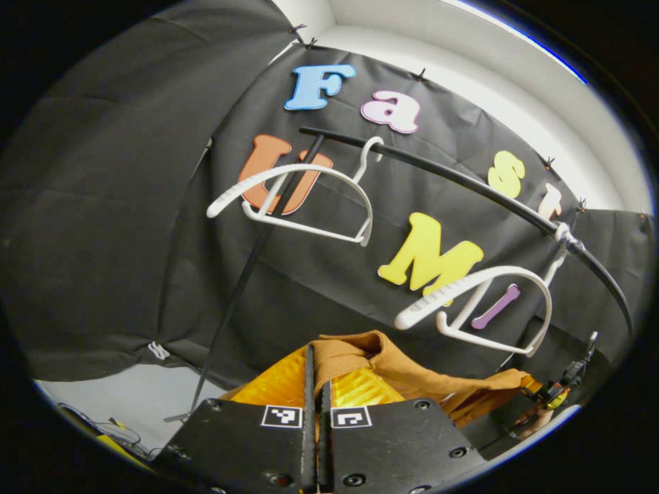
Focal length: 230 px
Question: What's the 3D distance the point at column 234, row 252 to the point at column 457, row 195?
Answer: 84.6 centimetres

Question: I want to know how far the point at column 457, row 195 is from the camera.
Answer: 69.8 centimetres

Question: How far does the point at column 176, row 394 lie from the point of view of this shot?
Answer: 58.8 centimetres

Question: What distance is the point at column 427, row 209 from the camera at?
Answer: 71.2 centimetres

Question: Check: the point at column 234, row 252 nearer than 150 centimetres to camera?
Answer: yes

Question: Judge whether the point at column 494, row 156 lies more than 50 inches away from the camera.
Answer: no

